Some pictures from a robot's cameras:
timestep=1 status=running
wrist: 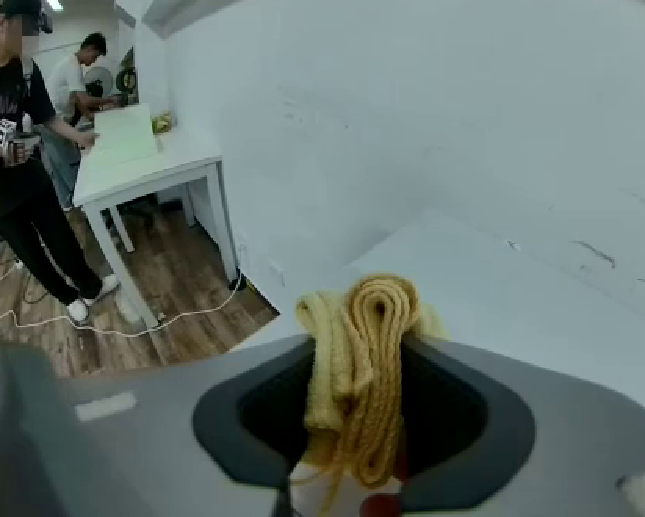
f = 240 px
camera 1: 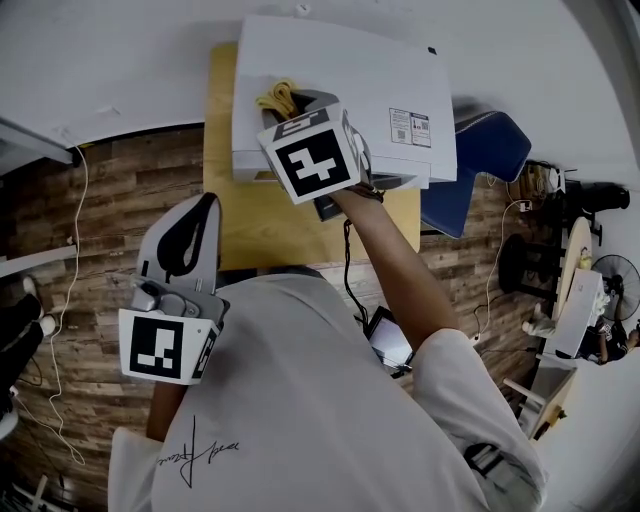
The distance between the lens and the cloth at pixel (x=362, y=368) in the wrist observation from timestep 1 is 8.3cm.
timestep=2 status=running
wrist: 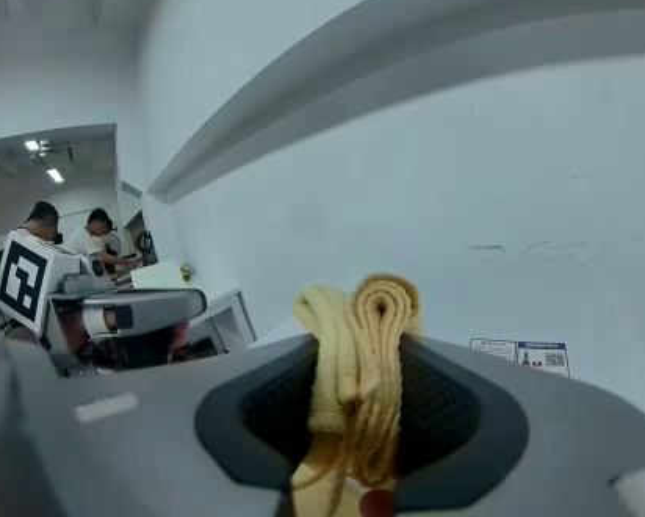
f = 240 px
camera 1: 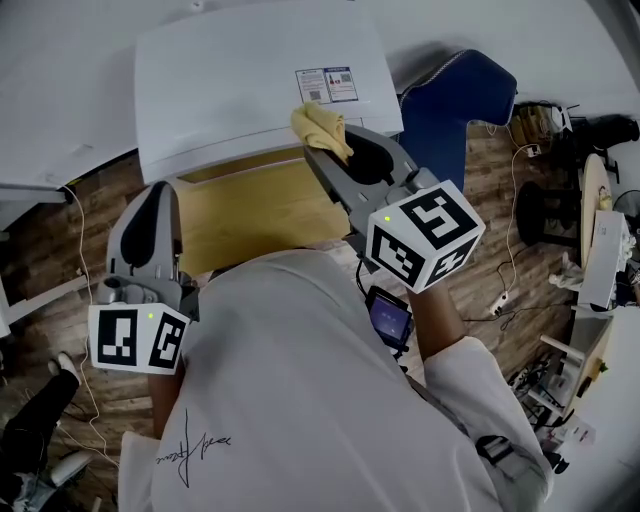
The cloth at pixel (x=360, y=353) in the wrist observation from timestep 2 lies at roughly 8.8cm from the camera.
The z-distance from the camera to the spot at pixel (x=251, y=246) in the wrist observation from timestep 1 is 110.1cm.
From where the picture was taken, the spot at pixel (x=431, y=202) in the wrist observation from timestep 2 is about 47.1cm away.
